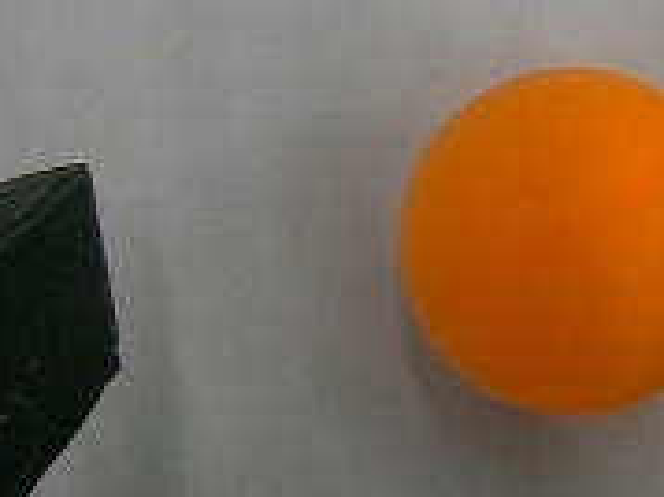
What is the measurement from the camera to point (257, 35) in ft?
0.404

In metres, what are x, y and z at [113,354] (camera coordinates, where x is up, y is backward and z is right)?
(-0.012, -0.095, -0.024)

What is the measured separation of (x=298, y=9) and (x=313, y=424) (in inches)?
2.43

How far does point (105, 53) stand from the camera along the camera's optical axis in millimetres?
129

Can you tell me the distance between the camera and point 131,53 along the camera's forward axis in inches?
5.03

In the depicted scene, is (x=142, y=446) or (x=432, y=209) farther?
(x=142, y=446)

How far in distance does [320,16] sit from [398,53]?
13 millimetres

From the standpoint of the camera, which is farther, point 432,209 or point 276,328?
point 276,328

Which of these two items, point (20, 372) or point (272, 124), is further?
point (272, 124)

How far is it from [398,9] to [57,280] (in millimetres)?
63

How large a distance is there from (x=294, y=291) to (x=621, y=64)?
58 millimetres

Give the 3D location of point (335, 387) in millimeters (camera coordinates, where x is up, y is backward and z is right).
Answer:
(-20, -120, 1)

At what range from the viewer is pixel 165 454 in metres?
0.126

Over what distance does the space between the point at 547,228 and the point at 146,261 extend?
2.69 inches

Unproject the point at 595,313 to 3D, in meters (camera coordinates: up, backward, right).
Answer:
(-0.007, -0.081, 0.027)

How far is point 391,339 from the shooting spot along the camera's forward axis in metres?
0.118

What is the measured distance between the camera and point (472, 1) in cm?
11.6

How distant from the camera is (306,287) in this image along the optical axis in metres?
0.121

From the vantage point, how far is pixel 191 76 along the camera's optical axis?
126mm

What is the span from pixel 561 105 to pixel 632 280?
19 mm

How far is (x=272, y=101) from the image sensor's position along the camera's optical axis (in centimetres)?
12.3
